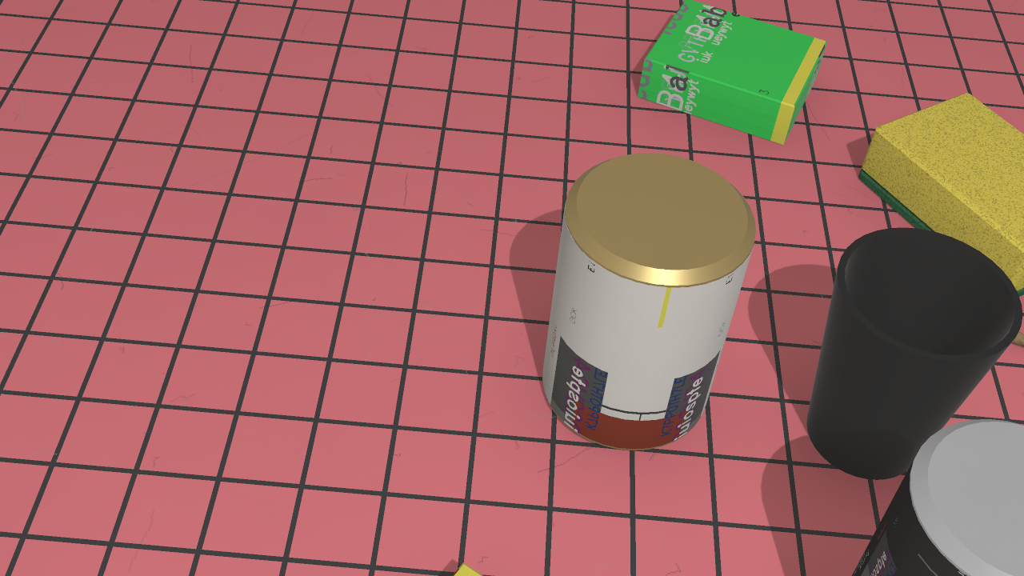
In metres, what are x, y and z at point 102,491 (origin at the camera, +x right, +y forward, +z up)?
(-0.165, 0.479, -0.082)

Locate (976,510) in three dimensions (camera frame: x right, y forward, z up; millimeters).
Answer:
(138, 354, -66)

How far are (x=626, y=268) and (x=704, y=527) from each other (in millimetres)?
123

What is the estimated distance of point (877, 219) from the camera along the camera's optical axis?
0.625m

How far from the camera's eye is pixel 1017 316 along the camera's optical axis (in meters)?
0.453

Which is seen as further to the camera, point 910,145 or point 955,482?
point 910,145

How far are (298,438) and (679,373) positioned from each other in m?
0.163

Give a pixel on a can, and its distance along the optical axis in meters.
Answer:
[643,298], 0.438 meters

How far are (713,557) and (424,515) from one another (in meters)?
0.118

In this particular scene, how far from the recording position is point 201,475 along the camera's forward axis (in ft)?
1.600

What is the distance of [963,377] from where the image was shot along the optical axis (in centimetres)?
44.6

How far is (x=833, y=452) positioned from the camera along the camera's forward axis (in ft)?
1.662

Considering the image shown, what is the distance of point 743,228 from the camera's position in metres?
0.450

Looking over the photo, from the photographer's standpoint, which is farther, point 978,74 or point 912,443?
point 978,74

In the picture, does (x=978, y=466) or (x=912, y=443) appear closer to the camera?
(x=978, y=466)

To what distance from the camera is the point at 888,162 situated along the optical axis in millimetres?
621

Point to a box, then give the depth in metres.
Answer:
(732, 70), 0.661 metres

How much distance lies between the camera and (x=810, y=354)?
55.6 cm

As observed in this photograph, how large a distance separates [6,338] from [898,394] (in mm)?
383
